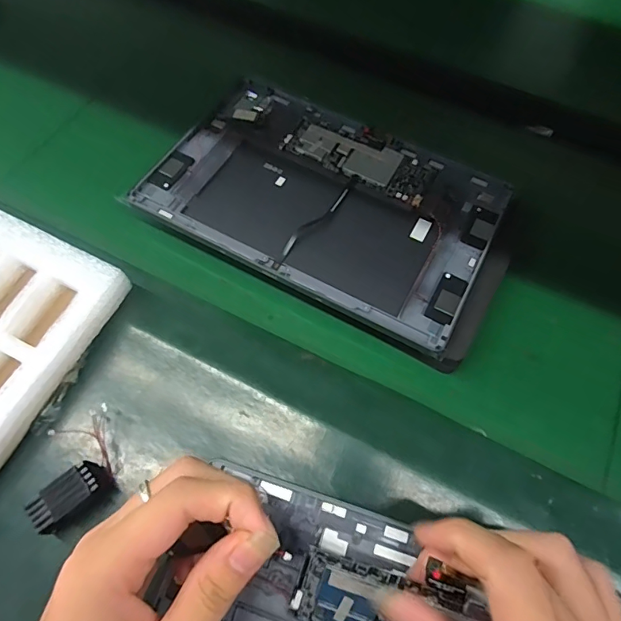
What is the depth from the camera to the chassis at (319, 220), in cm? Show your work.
Edges: (186, 133), (497, 288)
Actual span across the view ~ 27.0 cm
Span in the image = sqrt((497 - 186)**2 + (288 - 133)**2) = 347 px
Focal length ~ 460 px
Distance from the camera = focal length * actual span / span in the image = 460 * 27.0 / 347 = 35.8 cm
